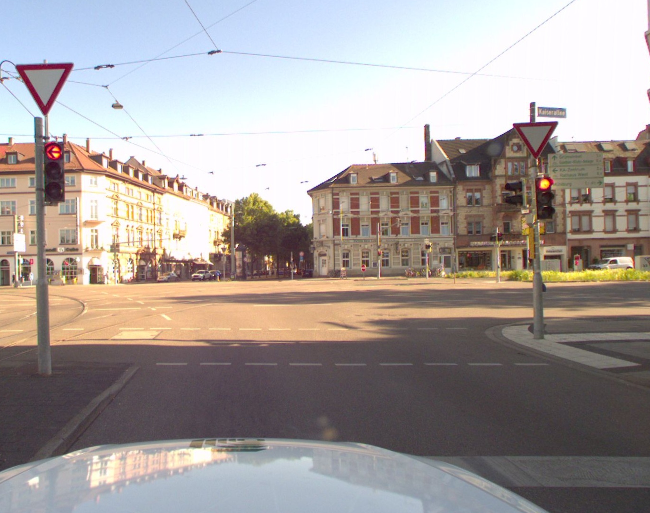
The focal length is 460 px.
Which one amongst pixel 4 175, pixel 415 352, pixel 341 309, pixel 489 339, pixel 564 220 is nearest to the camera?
pixel 415 352

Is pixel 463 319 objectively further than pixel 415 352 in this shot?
Yes

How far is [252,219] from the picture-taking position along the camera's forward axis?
221ft

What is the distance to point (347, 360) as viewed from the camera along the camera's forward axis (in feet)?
24.6

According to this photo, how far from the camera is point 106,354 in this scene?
6991 millimetres

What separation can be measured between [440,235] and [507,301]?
43.8m

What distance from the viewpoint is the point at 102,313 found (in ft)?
44.2

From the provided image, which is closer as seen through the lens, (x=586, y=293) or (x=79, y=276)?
(x=586, y=293)

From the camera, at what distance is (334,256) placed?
59194 millimetres

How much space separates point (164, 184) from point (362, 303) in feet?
210

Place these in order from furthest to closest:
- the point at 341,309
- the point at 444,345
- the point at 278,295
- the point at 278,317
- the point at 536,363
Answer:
the point at 278,295 > the point at 341,309 > the point at 278,317 > the point at 444,345 > the point at 536,363

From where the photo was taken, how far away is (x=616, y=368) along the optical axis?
7585 millimetres

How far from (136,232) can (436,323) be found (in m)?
59.6

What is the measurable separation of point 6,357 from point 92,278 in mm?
54608

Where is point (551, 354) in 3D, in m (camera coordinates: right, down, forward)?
(3.57, 1.62, 8.63)

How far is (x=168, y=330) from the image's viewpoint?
32.1 feet

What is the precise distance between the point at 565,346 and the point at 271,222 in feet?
200

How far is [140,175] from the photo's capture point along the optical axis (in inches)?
2683

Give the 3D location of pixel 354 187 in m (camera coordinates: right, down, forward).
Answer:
(2.95, -8.43, 59.37)

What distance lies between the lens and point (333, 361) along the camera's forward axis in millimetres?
7399

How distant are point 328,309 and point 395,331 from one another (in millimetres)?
4776

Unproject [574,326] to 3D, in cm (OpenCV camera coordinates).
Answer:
(525, 154, 1161)
